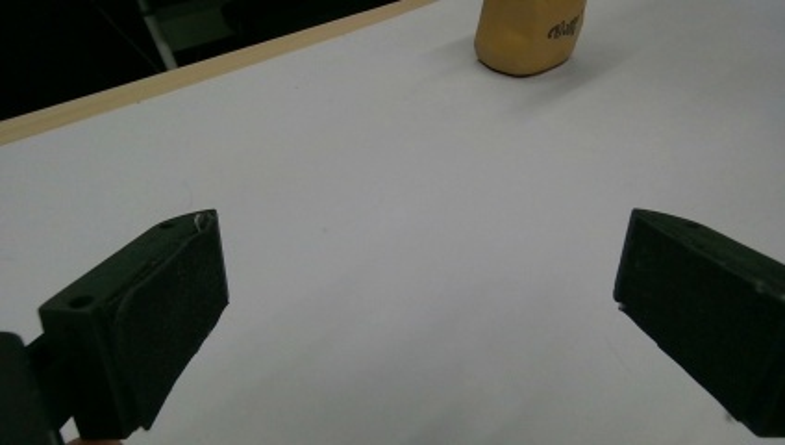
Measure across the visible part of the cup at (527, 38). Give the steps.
True size ≈ 7.8 cm
Endpoints: (474, 38), (576, 38)
Apparent size = 576 - 474 = 102 px
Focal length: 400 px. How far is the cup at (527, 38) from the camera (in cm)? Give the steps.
Depth = focal length * true size / apparent size = 400 * 7.8 / 102 = 30.6 cm
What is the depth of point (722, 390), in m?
0.072
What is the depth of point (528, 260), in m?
0.191
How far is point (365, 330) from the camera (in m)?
0.170
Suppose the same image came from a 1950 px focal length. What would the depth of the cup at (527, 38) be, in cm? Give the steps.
Depth = focal length * true size / apparent size = 1950 * 7.8 / 102 = 149.1 cm
